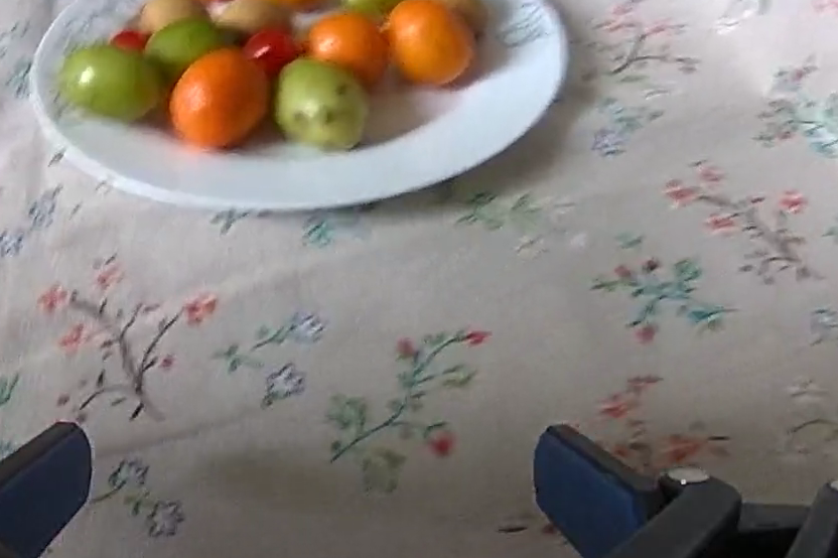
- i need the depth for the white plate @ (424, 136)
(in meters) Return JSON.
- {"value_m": 0.241}
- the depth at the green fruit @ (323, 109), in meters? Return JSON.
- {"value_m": 0.228}
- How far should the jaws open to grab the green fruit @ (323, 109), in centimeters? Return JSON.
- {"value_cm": 3.0}
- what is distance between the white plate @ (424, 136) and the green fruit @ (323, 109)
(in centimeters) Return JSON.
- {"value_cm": 3.6}
